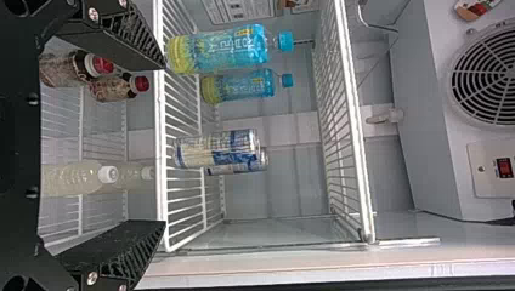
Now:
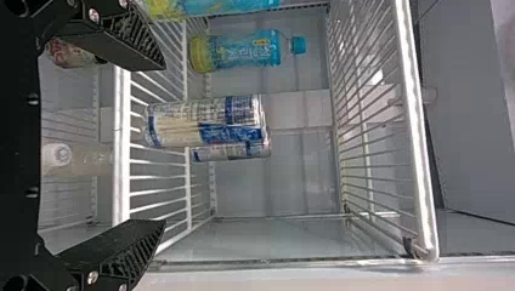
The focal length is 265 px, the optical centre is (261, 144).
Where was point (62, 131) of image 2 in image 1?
[98, 152]
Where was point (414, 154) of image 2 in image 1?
[357, 170]
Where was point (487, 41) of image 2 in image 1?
[432, 77]
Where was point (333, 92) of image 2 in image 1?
[319, 114]
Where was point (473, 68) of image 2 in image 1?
[425, 96]
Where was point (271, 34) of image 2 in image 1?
[265, 73]
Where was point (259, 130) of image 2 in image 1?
[254, 155]
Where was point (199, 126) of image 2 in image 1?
[212, 153]
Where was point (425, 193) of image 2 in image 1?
[365, 196]
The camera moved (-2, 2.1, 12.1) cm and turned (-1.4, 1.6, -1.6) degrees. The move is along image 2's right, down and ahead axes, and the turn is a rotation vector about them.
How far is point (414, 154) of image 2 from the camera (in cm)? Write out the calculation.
Same point in image 1: (357, 170)
Lens distortion: small
Without the rotation = (357, 170) rotated by (1.4, -1.6, 1.6) degrees = (348, 166)
Disparity in x = 348 − 414 = -66 px
Pixels from centre = 348 − 261 = 87 px
Depth = (focal length × move right − pixels from centre × move ahead) / disparity = (265 × (-2) − 87 × 12.1) / (-66) = (-530 − 1052.7) / (-66) = -1582.7 / (-66) = 24.0 cm
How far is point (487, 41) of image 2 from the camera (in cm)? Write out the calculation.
Same point in image 1: (432, 77)
Lens distortion: small
Without the rotation = (432, 77) rotated by (1.4, -1.6, 1.6) degrees = (425, 76)
Disparity in x = 425 − 487 = -62 px
Pixels from centre = 425 − 261 = 164 px
Depth = (focal length × move right − pixels from centre × move ahead) / disparity = (265 × (-2) − 164 × 12.1) / (-62) = (-530 − 1984.4) / (-62) = -2514.4 / (-62) = 40.6 cm
